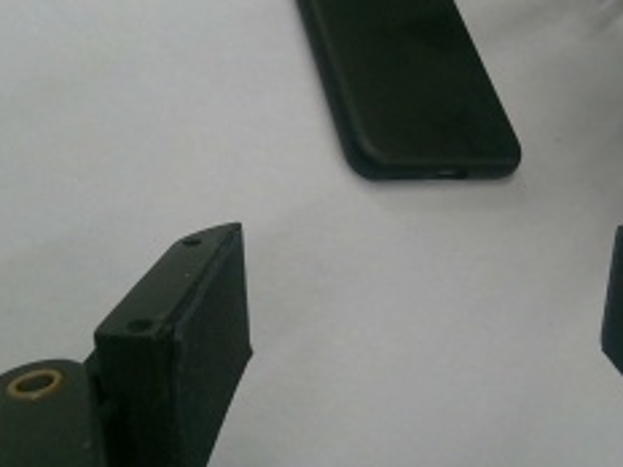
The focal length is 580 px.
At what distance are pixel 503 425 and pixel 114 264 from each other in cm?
12.7

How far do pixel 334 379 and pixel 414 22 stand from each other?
0.158 m

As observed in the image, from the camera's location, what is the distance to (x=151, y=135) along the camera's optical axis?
0.190m

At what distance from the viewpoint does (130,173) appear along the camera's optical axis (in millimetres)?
181

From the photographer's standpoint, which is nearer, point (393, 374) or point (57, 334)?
point (57, 334)

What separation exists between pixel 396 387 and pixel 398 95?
0.364ft

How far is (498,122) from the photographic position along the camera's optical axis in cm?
23.4

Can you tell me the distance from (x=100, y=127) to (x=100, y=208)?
0.029 metres

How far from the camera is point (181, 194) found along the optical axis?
0.183 meters

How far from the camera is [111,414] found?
0.226ft

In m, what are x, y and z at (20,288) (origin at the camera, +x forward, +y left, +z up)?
(0.155, 0.073, -0.014)

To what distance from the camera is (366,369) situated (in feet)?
0.569

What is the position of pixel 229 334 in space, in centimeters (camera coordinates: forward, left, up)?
(9.4, 1.3, -1.6)

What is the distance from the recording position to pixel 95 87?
192 mm

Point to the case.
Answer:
[409, 63]

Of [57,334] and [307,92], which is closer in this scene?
[57,334]

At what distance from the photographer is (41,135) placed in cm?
17.8

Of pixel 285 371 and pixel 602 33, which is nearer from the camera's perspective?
pixel 285 371
